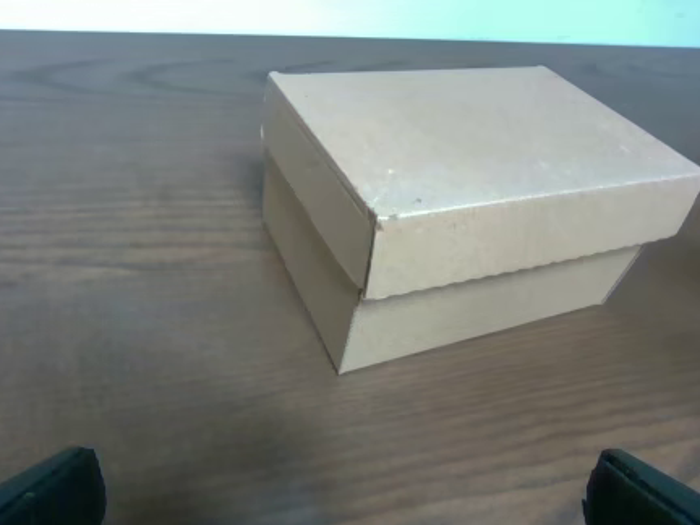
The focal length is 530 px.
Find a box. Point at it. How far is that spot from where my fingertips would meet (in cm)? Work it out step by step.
Where the fingertips would meet: at (335, 478), depth ≈ 9.5 cm
Box: at (472, 195), depth ≈ 21.9 cm
Forward = object depth − fingertip depth = 21.9 − 9.5 = 12.4 cm
Right of the fingertips ≈ 5.5 cm
Down from the fingertips ≈ -7.4 cm
Straight-line distance = √(forward² + right² + down²) = √(12.4² + 5.5² + (-7.4)²) = 15.5 cm
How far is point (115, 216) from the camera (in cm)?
33.3
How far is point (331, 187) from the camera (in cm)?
23.1
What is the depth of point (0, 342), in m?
0.257
